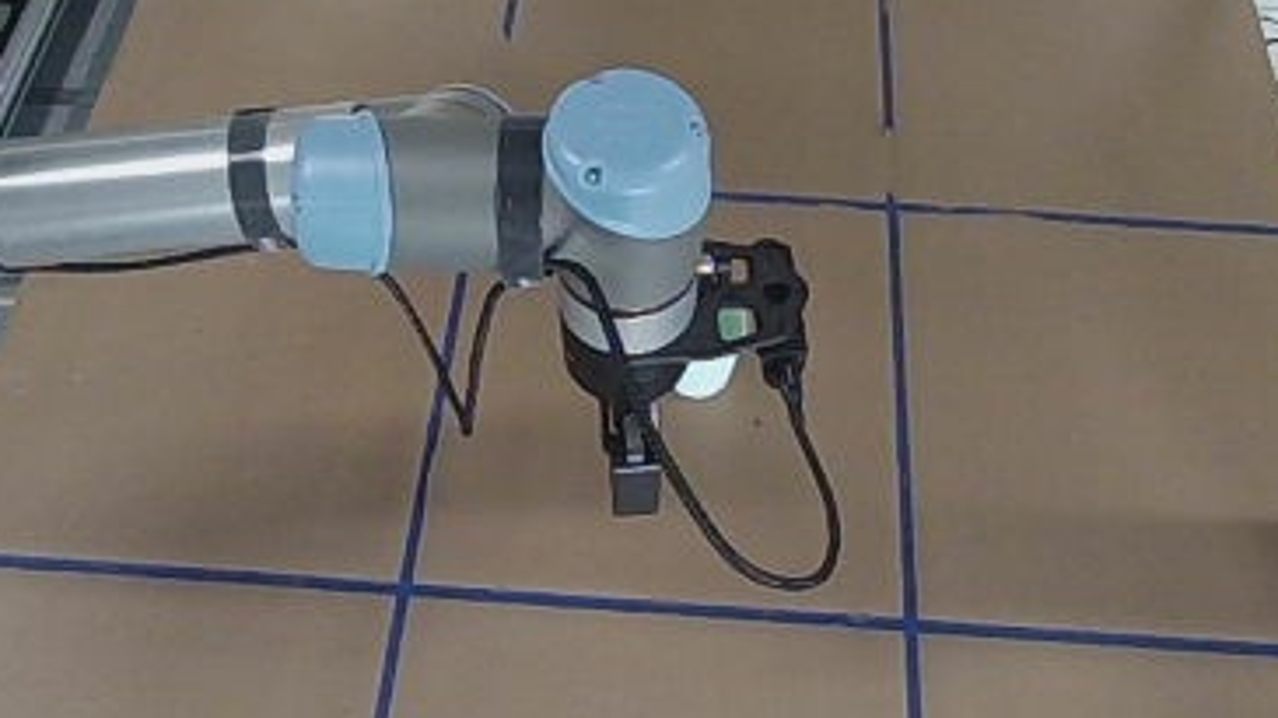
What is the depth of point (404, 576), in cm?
103.2
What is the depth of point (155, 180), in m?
0.713
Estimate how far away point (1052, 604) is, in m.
1.017
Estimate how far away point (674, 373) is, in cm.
71.8
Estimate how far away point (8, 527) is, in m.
1.055
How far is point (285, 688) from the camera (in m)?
0.981
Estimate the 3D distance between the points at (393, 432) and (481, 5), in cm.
50.6
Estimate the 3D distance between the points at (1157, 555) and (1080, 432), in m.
0.116
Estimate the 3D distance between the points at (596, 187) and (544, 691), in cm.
55.7
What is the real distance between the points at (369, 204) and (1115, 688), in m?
0.718
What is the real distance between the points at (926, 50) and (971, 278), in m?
0.284
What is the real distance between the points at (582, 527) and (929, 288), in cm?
38.7
